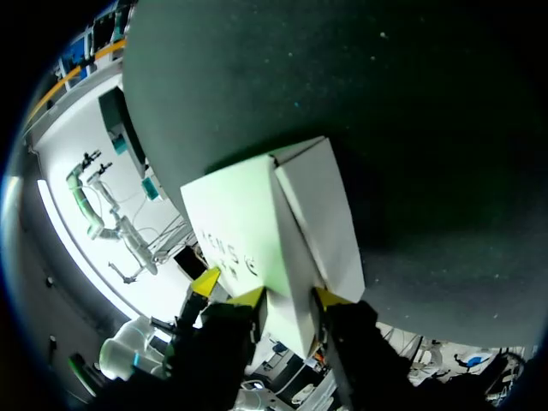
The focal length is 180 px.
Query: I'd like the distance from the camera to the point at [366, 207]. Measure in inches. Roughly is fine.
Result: approximately 4 inches
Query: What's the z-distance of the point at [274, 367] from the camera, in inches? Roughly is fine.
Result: approximately 151 inches
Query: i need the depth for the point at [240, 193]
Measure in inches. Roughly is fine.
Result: approximately 4 inches
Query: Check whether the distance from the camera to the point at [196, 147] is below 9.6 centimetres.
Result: nope
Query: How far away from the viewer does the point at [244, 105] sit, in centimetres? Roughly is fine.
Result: approximately 11 centimetres
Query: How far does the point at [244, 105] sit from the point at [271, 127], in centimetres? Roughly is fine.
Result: approximately 3 centimetres
